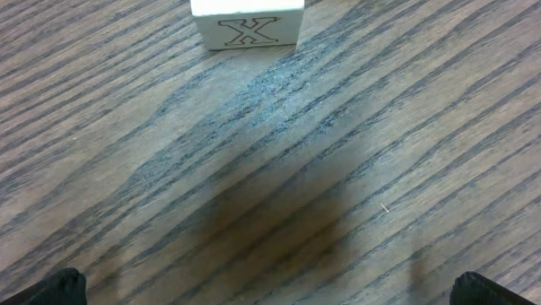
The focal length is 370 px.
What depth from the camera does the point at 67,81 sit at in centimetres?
12.3

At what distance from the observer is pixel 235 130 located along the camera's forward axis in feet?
0.403

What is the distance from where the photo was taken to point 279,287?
120 mm

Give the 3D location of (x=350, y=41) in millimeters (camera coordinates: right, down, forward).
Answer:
(27, -38, 125)

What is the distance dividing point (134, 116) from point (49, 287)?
0.060 metres

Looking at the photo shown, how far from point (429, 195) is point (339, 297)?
0.149 ft

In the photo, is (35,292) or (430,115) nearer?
(35,292)

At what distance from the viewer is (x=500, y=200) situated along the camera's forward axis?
122 millimetres

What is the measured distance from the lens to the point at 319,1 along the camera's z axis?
0.410 ft

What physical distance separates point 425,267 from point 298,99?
0.231 feet

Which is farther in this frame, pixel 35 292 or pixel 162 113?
pixel 162 113

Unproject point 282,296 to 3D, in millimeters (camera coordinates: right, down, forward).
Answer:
(4, 48, 120)

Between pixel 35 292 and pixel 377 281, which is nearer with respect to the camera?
pixel 35 292

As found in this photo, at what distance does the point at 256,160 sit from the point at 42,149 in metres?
0.071

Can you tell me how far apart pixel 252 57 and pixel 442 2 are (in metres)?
0.069

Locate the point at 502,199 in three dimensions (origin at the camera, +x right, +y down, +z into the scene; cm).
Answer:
(7.9, 1.6, 12.2)

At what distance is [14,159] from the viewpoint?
0.122m

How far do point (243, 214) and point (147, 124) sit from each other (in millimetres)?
44

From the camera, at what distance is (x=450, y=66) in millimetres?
124

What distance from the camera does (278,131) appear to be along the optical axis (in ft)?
0.403

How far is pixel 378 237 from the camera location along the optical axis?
0.398 ft
